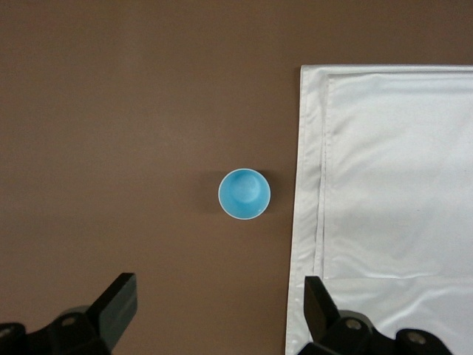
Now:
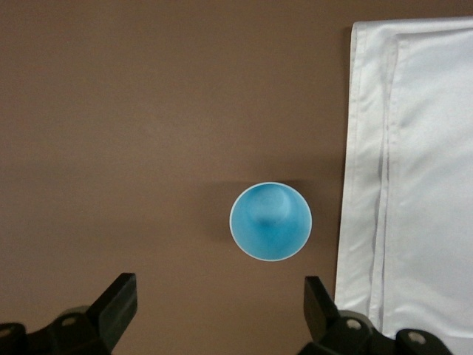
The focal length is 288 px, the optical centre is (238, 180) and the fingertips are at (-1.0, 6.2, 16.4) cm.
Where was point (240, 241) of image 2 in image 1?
[227, 210]
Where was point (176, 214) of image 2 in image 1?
[179, 195]
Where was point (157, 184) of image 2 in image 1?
[166, 174]
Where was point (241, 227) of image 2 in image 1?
[227, 201]
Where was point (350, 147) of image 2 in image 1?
[300, 147]
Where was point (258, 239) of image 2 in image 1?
[237, 208]
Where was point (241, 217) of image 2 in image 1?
[226, 194]
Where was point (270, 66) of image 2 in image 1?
[246, 91]
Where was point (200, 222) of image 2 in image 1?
[197, 200]
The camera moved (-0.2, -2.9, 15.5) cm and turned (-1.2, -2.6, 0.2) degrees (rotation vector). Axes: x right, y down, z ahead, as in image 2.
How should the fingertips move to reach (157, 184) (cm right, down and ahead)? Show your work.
Same point in image 1: (166, 174)
Lens distortion: small
Without the rotation = (166, 174) rotated by (1.2, 2.6, -0.2) degrees = (180, 168)
Parallax in x = 180 - 157 = 23 px
Pixels from centre = 180 - 238 = -58 px
Depth = (focal length · move right - pixels from centre · move ahead) / parallax = (288 · (-0.2) - (-58) · 15.5) / 23 = (-57.6 - (-899)) / 23 = 841.4 / 23 = 36.6 cm
Right of the camera = (x - centre x) · depth / focal length = (157 - 238) · 36.6 / 288 = -10.3 cm
Down from the camera = (y - centre y) · depth / focal length = (184 - 180) · 36.6 / 288 = 0.5 cm
Offset = (right, down, depth) - fingertips = (-10.3, 0.5, 36.6) - (-1.0, 6.2, 16.4) = (-9.3, -5.7, 20.2) cm
Is that point where the fingertips would close? no
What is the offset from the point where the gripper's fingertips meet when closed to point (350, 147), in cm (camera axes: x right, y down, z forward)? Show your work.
Same point in image 1: (300, 147)
Lens distortion: small
Without the rotation = (300, 147) rotated by (1.2, 2.6, -0.2) degrees = (314, 140)
Parallax in x = 314 - 350 = -36 px
Pixels from centre = 314 - 238 = 76 px
Depth = (focal length · move right - pixels from centre · move ahead) / parallax = (288 · (-0.2) - 76 · 15.5) / (-36) = (-57.6 - 1178) / (-36) = -1235.6 / (-36) = 34.3 cm
Right of the camera = (x - centre x) · depth / focal length = (350 - 238) · 34.3 / 288 = 13.3 cm
Down from the camera = (y - centre y) · depth / focal length = (147 - 180) · 34.3 / 288 = -3.9 cm
Offset = (right, down, depth) - fingertips = (13.3, -3.9, 34.3) - (-1.0, 6.2, 16.4) = (14.3, -10.1, 17.9) cm
Is that point where the fingertips would close? no
